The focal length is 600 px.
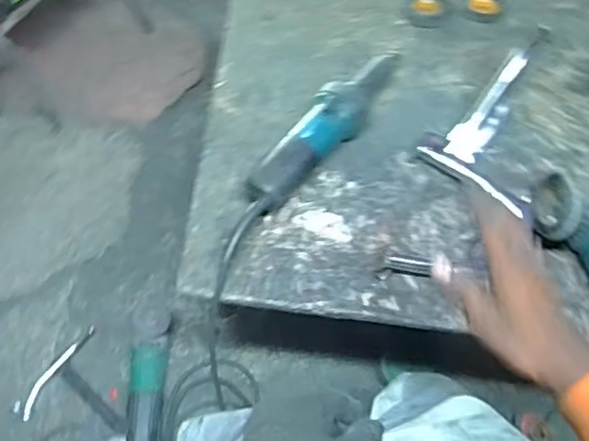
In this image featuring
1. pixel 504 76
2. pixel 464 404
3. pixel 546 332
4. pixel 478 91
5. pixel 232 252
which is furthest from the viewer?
pixel 478 91

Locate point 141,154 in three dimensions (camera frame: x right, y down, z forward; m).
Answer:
(-0.353, -0.152, 1.322)

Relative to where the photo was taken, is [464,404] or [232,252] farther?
[232,252]

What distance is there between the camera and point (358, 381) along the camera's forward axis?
3.778 feet

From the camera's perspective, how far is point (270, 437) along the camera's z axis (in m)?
0.572

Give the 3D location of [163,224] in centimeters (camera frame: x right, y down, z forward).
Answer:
(-29.9, 0.6, 132.0)

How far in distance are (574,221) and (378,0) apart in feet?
1.715

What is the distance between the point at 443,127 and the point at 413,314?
12.03 inches

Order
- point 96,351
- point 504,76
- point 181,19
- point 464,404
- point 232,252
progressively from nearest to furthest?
point 464,404, point 232,252, point 504,76, point 96,351, point 181,19

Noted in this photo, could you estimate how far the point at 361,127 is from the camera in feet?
3.080

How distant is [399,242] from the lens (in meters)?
0.866

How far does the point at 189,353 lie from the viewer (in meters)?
1.157

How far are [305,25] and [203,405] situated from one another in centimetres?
72.5

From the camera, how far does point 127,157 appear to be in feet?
4.306

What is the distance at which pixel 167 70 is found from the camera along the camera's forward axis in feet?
4.716

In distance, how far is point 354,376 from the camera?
115.1 cm

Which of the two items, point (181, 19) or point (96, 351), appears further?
point (181, 19)

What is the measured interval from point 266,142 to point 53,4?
0.925m

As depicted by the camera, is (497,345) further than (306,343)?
No

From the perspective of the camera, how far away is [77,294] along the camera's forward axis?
1189 mm

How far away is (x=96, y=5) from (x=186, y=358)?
95.5cm

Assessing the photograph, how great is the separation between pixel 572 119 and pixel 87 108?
101.7cm

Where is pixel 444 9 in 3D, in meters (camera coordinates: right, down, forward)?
(0.268, -0.385, 1.082)
